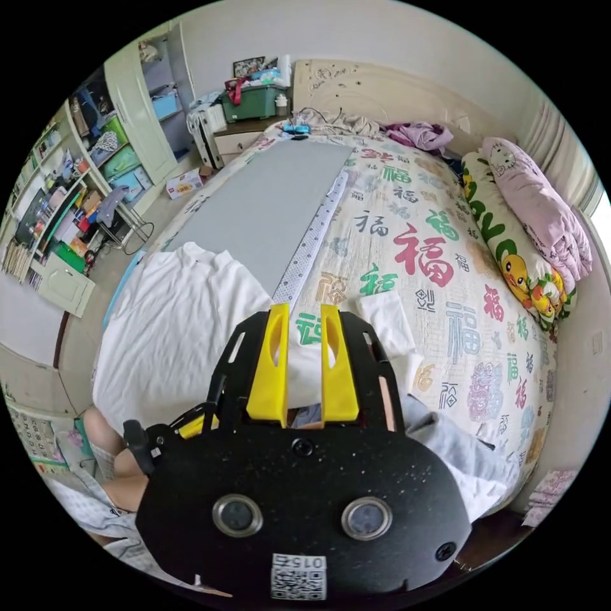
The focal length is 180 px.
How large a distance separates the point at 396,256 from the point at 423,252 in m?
0.13

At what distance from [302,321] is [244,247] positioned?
13.13 inches

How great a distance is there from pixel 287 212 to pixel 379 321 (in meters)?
0.53

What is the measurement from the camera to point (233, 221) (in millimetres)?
649

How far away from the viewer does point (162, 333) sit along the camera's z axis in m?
0.47

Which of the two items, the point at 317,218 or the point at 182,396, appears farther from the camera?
the point at 317,218

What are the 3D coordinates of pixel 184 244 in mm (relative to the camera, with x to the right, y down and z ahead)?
(-458, -258, 589)

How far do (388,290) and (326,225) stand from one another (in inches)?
12.66

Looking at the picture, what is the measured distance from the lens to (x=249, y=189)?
0.73m

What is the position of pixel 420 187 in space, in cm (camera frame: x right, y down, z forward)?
(66.1, -69.3, 74.6)

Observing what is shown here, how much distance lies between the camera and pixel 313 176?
2.475 feet

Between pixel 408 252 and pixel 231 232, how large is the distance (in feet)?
2.18

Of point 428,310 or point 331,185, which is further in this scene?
point 331,185

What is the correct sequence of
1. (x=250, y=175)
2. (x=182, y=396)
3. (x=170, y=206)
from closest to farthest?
(x=182, y=396)
(x=250, y=175)
(x=170, y=206)

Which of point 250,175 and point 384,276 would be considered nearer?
point 384,276

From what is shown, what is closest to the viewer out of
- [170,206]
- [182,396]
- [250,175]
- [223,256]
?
[182,396]

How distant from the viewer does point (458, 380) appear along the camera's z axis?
405 mm

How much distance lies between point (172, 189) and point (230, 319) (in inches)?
94.44

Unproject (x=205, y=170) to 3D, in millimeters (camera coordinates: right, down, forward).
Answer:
(-1227, -1762, 1672)

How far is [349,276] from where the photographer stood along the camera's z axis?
0.54 m

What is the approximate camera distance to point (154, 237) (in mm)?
1501

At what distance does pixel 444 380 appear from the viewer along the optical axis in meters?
0.41

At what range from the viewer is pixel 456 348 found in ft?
1.45
